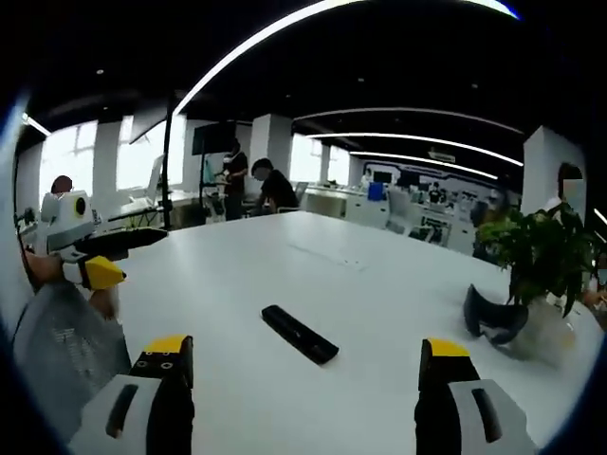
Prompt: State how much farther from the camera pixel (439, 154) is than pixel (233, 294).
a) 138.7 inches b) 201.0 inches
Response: a

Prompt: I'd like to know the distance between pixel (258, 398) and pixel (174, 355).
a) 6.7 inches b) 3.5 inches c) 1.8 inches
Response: a

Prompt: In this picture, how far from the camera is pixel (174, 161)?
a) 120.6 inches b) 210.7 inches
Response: a

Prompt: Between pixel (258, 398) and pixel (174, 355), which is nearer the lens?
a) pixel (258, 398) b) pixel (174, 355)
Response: b

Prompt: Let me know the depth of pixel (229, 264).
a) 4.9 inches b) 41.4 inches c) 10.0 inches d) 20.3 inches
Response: d

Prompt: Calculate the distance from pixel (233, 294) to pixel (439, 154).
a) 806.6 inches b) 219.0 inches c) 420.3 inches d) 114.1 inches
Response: b

